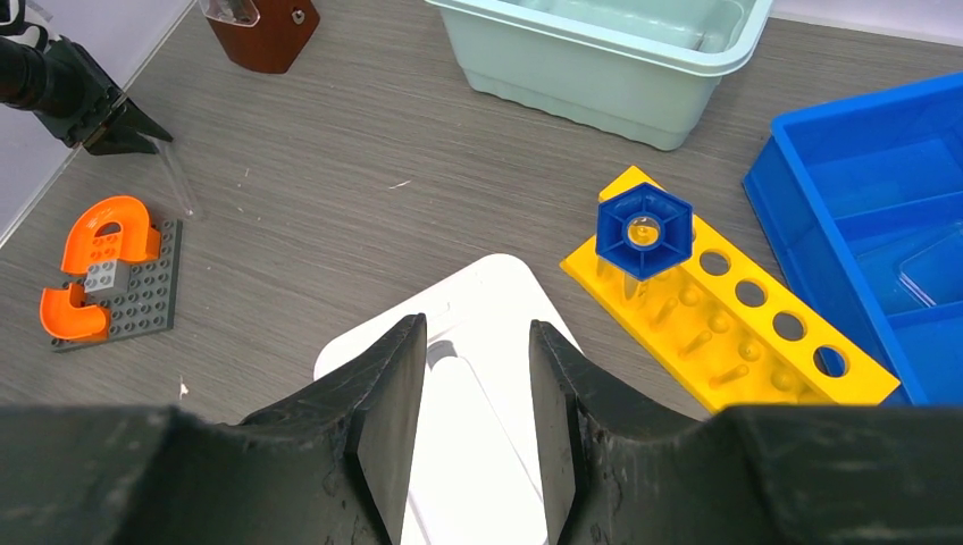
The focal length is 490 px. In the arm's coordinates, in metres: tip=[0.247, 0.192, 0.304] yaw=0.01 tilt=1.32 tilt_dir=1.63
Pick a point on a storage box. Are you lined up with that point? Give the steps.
Storage box: pixel (617, 63)
Going straight down, the gripper lands at: (536, 437)
Offset right in the image ~ 0.085 m
Offset up in the image ~ 0.275 m
Image right, in the arm's axes = (cos(yaw), sin(yaw)) = (cos(0.01), sin(0.01)) = (1.000, 0.010)
Image up, in the arm's axes = (-sin(yaw), cos(yaw)) = (-0.010, 1.000)
Move = offset right * image right + offset up * image up = 0.085 * (1.000, 0.010) + 0.275 * (-0.010, 1.000) = (0.082, 0.276) m
Target = tip + move = (0.247, 0.192) + (0.082, 0.276) = (0.329, 0.468) m
Length of the move = sqrt(0.082**2 + 0.276**2) = 0.288 m
Lined up (within 0.02 m)? 0.288 >= 0.02, so no
